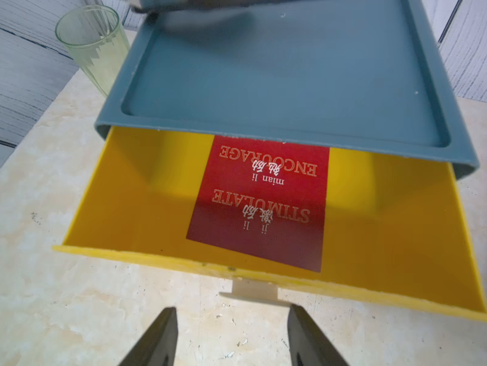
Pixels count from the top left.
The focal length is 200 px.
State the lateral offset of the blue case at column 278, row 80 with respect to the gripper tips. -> Right: 25 millimeters.
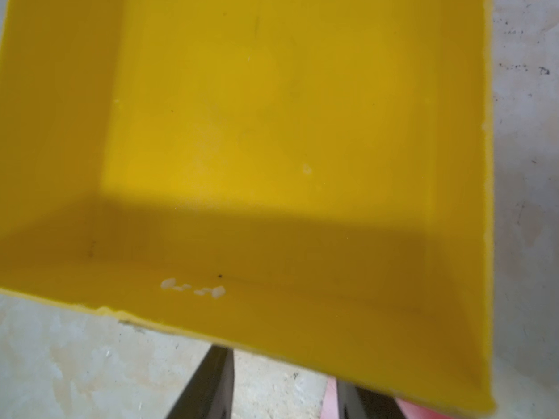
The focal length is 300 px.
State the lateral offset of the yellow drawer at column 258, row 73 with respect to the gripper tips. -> Left: 16 millimeters.
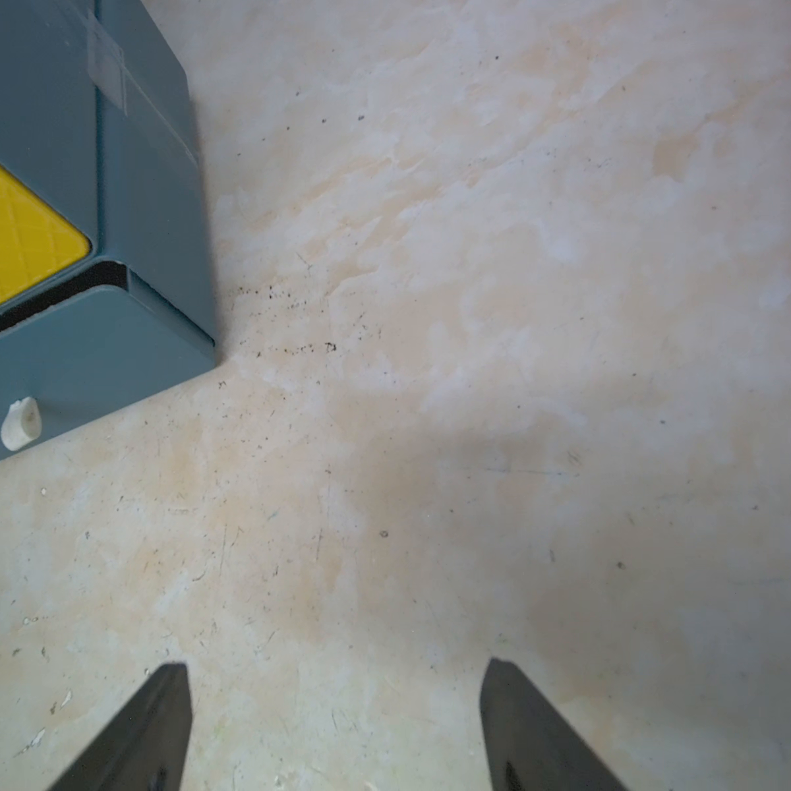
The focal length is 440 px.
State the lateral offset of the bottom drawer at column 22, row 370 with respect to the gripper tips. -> Left: 141 millimeters.
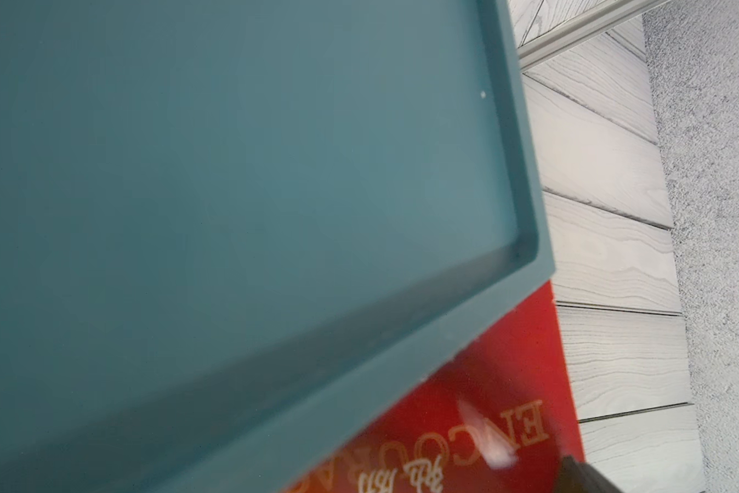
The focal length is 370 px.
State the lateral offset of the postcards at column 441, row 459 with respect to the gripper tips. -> Right: 16 millimeters.
